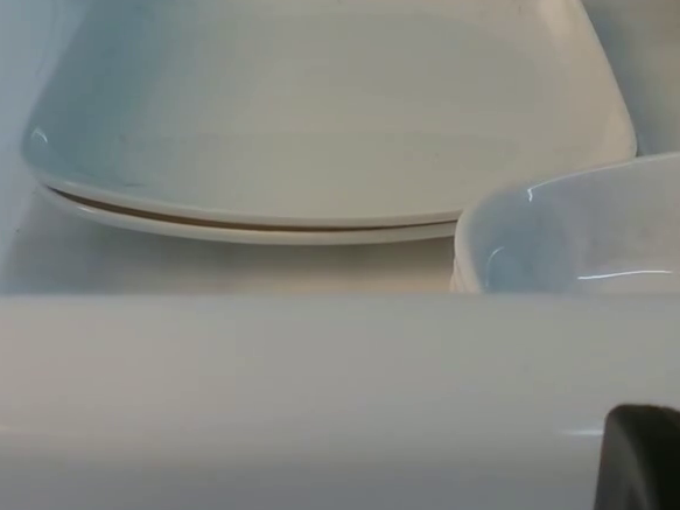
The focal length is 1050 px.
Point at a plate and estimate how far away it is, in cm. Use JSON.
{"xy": [309, 95], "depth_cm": 47.1}
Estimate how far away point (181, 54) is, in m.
0.502
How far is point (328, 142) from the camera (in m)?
0.439
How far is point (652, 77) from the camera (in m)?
0.498
